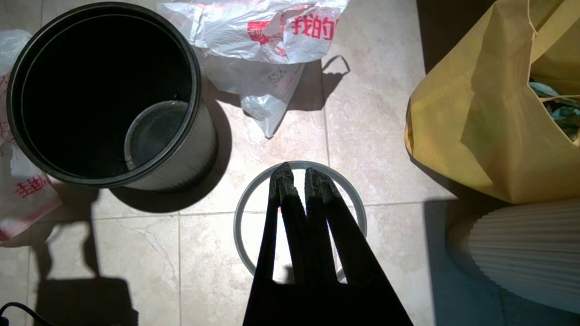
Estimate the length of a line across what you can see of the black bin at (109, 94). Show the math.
True span ≈ 24.3 cm
Opposite edges: (8, 89), (201, 100)
Span in the image = sqrt((201 - 8)^2 + (100 - 89)^2) = 193 px
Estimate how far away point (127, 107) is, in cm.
63.8
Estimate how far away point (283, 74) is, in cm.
55.9
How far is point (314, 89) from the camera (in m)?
0.69
